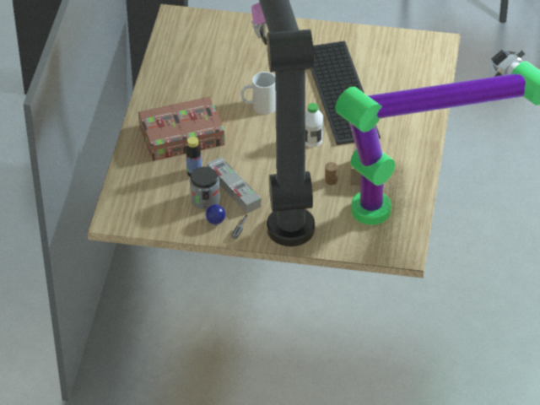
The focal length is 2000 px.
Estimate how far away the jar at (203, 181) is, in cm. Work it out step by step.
Actual span ≈ 11.8 cm
Opposite edges: (203, 166), (205, 208)
Span in pixels = √((205 − 203)² + (208 − 166)²) = 42 px
Distance = focal length × actual span ÷ span in pixels = 2000 × 11.8 ÷ 42 = 561.9 cm
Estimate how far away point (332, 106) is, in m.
5.874
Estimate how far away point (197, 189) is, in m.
5.548
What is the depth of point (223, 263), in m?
6.480
